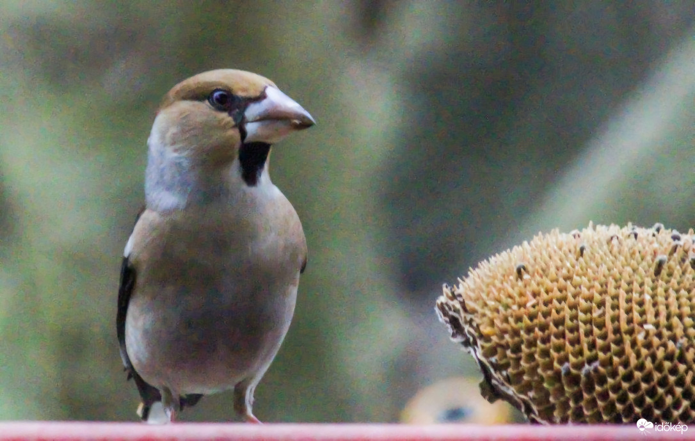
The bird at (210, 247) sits 17 inches from the camera.
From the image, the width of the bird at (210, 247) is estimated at 3 inches.
